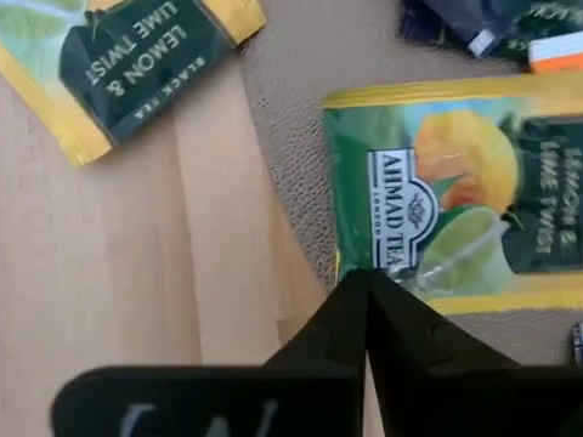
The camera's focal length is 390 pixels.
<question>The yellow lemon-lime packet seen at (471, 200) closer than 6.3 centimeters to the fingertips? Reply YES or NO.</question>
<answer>YES</answer>
